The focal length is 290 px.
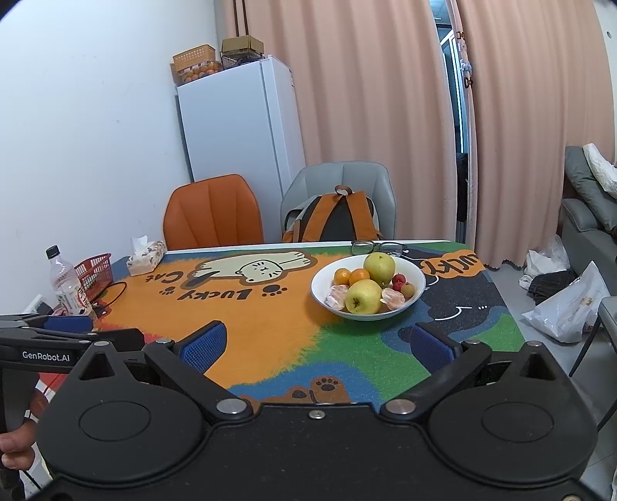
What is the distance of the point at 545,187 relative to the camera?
1474 millimetres

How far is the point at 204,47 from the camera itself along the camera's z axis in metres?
1.097

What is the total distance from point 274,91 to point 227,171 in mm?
467

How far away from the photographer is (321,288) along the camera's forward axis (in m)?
0.528

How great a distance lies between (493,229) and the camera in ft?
5.500

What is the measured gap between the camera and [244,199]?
1.296 m

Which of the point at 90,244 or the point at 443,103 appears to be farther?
the point at 443,103

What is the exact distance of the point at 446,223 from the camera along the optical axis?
173.2cm

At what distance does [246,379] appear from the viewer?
1.243ft

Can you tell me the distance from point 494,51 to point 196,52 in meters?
1.709

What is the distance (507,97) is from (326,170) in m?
1.302

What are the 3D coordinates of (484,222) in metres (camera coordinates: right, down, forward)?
(1.106, -0.207, 1.663)

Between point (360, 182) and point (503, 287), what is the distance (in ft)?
4.213

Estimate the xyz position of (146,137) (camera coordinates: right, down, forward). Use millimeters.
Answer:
(-786, -536, 1074)

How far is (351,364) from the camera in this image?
383mm

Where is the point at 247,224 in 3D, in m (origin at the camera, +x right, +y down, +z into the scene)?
(-0.323, -0.141, 1.311)

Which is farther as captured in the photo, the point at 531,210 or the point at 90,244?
the point at 531,210

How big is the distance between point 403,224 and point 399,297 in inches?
56.73

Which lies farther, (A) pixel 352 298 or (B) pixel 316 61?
(B) pixel 316 61

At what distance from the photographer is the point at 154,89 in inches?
42.07

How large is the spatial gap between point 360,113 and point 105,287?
157.2 centimetres

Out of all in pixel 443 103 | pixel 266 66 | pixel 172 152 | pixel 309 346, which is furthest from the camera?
pixel 443 103

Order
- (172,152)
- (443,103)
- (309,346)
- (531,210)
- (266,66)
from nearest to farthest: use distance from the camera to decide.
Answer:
(309,346)
(266,66)
(172,152)
(443,103)
(531,210)
